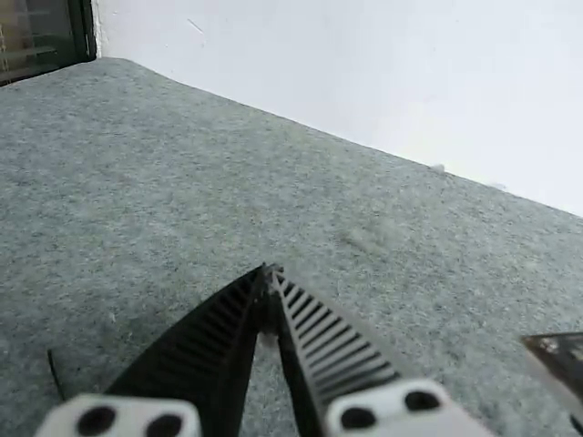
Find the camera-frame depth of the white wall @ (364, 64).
roughly 415 mm
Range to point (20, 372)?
roughly 202 mm
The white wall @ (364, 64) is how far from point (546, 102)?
roughly 170 mm
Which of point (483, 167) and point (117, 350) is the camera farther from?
point (483, 167)
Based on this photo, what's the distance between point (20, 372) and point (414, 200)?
roughly 323 mm
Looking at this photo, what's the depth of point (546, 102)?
roughly 372 mm
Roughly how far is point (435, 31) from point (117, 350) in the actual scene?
roughly 365 mm
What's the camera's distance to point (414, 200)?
roughly 385 mm
